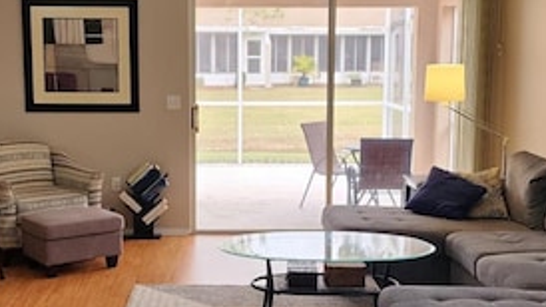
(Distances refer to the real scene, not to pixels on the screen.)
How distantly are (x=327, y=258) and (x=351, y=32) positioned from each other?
3004 mm

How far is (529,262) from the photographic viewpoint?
442cm

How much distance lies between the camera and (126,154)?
22.6ft

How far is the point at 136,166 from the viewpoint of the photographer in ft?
22.7

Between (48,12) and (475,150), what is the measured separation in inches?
143

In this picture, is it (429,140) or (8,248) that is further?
(429,140)

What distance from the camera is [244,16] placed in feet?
22.8

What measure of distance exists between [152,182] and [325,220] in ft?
5.51

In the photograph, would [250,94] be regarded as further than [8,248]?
Yes

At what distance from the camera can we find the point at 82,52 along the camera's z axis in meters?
6.76

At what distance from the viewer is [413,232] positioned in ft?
17.1

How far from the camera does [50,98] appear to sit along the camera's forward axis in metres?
6.79

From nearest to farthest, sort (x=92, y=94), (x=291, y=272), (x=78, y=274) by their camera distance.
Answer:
(x=291, y=272) → (x=78, y=274) → (x=92, y=94)

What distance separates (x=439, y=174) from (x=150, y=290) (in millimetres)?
2088

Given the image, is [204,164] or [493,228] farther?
[204,164]

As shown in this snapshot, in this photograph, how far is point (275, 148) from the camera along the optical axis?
7249 millimetres

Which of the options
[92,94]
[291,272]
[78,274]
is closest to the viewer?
[291,272]

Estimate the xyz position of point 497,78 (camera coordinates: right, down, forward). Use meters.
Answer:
(1.82, -0.61, 7.00)

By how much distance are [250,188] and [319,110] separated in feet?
2.97

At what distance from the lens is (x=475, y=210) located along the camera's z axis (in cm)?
561

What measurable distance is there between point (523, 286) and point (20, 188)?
3.88m

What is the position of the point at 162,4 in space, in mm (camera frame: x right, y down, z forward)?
(-882, -1181, 6748)

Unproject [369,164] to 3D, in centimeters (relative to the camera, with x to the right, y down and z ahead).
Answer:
(78, 9, 691)
